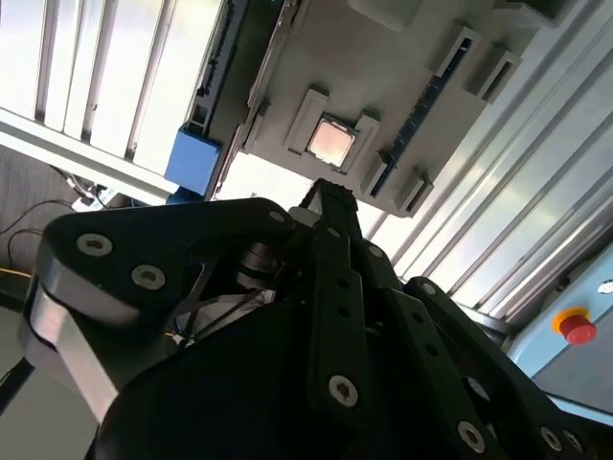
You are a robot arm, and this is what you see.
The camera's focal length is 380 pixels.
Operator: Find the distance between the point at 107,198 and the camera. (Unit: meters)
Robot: 1.28 m.
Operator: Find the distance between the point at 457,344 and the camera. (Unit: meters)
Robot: 0.11 m.
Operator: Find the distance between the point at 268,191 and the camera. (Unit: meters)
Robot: 0.36 m.
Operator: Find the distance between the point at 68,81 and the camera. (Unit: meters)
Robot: 0.31 m.
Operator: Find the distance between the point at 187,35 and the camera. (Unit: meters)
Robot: 0.29 m.
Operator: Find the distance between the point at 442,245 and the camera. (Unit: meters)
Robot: 0.39 m.
